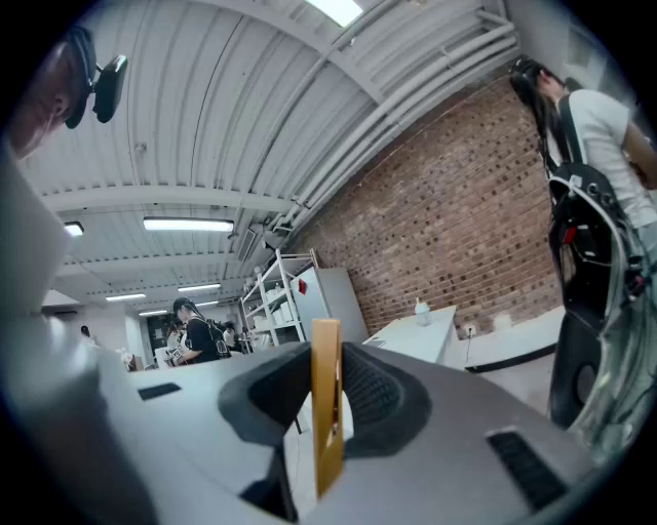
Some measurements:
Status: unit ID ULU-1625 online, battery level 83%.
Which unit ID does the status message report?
ULU-1625
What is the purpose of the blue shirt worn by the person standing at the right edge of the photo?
The shirt is white, not blue.
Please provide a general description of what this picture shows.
The picture shows a wide-angle view of an indoor workspace with several people, metal shelving, a white ceiling with lights and a brick wall, seen past the dark fingers of a gripper.
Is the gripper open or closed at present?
Partly closed, around an object
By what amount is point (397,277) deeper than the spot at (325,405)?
1.50 meters
